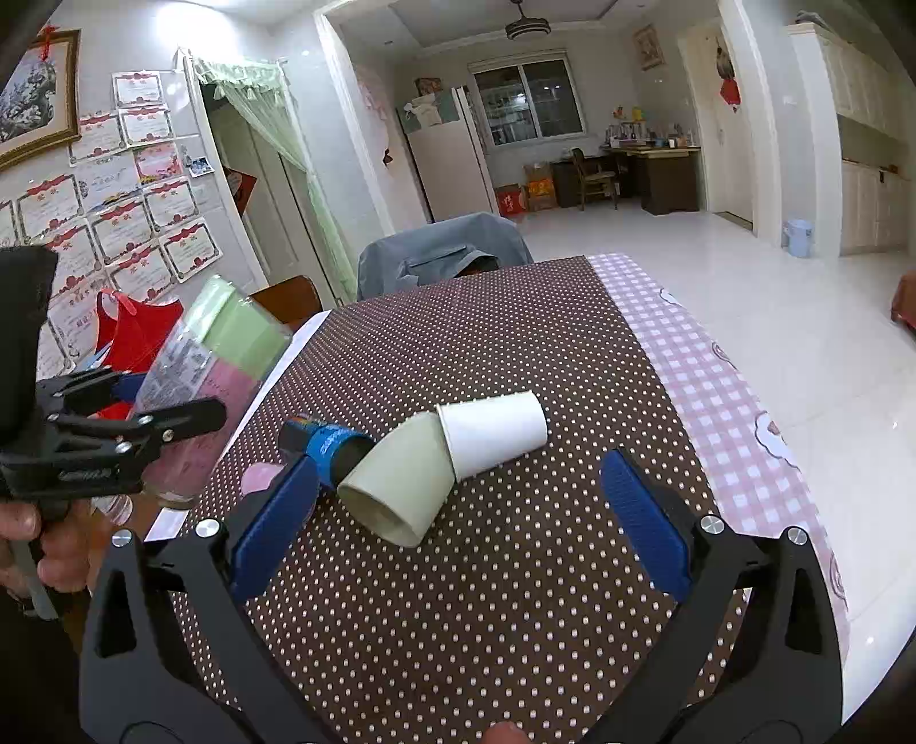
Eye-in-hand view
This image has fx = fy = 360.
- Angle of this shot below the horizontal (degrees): 34
